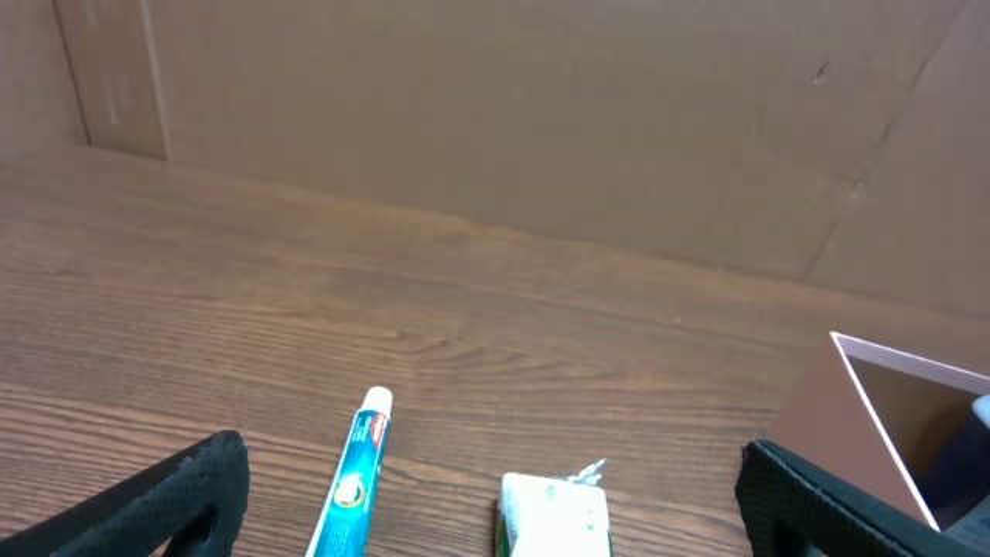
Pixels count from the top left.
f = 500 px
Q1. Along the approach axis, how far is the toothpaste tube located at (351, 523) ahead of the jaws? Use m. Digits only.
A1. 0.093

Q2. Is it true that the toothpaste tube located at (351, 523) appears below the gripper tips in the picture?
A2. yes

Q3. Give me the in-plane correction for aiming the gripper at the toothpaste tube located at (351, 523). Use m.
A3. left by 0.069; down by 0.139

